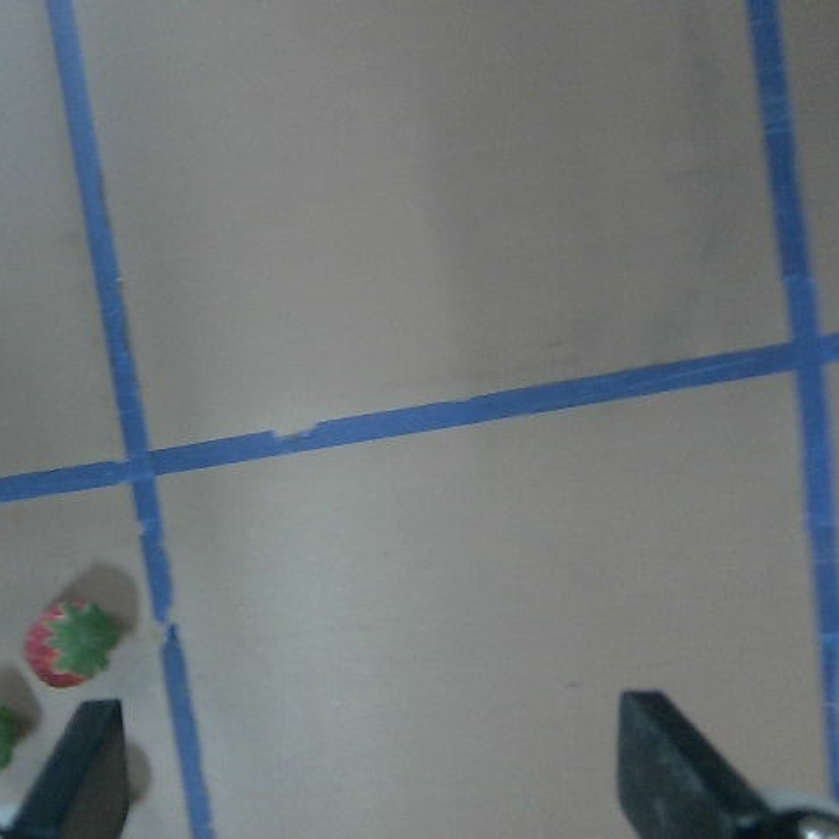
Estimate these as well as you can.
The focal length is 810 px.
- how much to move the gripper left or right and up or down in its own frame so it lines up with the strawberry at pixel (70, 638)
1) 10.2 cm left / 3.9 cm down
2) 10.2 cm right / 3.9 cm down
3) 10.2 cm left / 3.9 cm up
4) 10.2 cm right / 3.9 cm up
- 1)
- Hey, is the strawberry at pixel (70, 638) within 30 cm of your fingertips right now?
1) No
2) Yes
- 2)
